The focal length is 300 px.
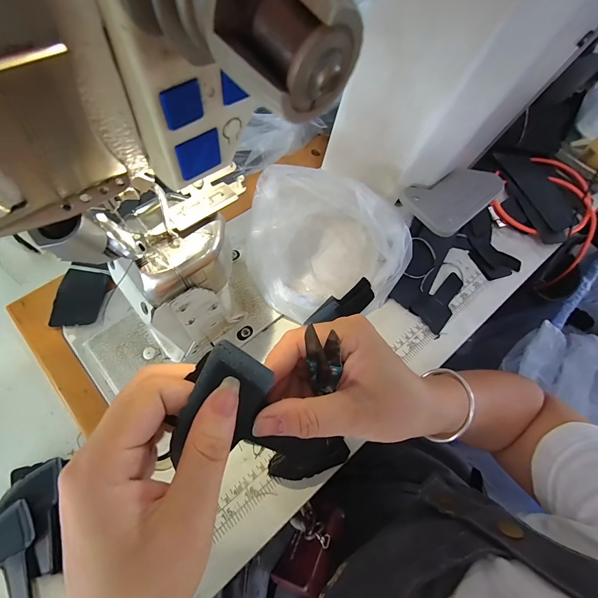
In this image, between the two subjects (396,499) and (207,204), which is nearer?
(207,204)

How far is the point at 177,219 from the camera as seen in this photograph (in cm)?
16.8

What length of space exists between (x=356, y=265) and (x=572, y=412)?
0.26 meters

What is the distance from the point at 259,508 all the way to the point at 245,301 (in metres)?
0.20

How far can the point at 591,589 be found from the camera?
0.16m

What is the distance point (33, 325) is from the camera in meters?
0.31

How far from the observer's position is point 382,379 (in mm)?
171

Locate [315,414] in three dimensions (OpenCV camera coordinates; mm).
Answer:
(9, 59, 155)

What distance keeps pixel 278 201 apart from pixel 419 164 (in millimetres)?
147

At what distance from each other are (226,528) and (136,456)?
206 millimetres

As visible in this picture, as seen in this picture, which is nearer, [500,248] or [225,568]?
[225,568]

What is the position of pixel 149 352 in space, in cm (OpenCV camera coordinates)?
(-15.4, 5.5, 31.1)

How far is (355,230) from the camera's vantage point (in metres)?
0.39

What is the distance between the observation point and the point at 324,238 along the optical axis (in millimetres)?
390

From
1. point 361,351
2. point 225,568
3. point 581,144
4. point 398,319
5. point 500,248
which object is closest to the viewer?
point 361,351

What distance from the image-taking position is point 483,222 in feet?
1.39

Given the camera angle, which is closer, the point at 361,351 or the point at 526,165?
the point at 361,351

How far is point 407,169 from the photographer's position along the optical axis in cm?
31.2

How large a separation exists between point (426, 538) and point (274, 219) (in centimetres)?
31.3

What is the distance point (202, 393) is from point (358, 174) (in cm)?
30.8

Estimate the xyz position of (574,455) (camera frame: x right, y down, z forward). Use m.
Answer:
(0.206, 0.117, 0.226)

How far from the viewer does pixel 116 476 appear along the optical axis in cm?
11.6

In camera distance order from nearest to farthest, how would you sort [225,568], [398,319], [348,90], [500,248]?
[225,568]
[348,90]
[398,319]
[500,248]
